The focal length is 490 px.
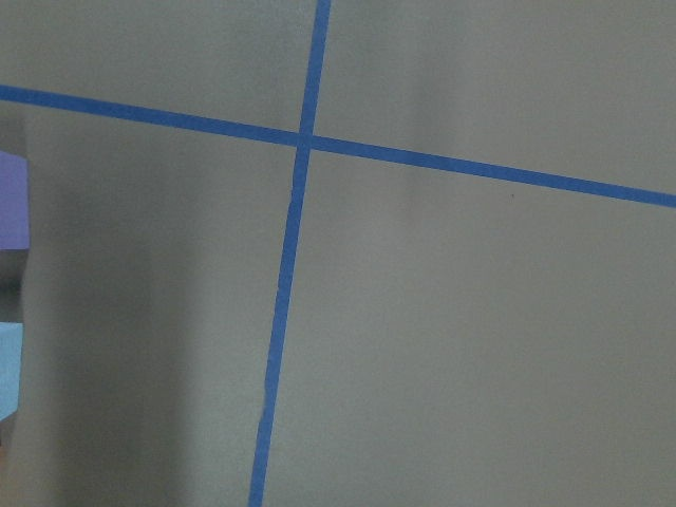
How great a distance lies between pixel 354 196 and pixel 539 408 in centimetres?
22.3

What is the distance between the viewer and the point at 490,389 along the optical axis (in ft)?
1.251

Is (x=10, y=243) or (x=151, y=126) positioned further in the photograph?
(x=151, y=126)

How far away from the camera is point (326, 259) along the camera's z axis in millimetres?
360

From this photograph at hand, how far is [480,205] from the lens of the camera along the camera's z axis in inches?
14.74

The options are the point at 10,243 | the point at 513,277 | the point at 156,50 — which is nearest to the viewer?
the point at 10,243

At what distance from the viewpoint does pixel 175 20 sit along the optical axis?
33.9cm

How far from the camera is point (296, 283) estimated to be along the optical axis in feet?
1.173

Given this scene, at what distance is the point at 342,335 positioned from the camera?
36.3 cm

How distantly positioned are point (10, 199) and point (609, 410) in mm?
467

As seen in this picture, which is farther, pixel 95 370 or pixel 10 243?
pixel 95 370

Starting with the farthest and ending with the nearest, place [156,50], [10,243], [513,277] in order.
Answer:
[513,277], [156,50], [10,243]

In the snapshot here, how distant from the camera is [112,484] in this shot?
1.132 ft

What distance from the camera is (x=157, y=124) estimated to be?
34.0 centimetres

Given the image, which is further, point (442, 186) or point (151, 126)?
point (442, 186)

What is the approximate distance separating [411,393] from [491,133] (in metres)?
0.208

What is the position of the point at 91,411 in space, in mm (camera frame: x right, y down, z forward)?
(-173, 112, 341)

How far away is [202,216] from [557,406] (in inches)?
12.33

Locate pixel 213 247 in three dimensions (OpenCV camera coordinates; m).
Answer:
(-0.089, -0.003, 0.348)

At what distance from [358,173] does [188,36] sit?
0.153 m

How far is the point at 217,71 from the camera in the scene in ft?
1.128

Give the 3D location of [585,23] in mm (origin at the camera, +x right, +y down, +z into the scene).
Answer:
(194, -178, 380)

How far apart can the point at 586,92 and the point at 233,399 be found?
1.177 feet
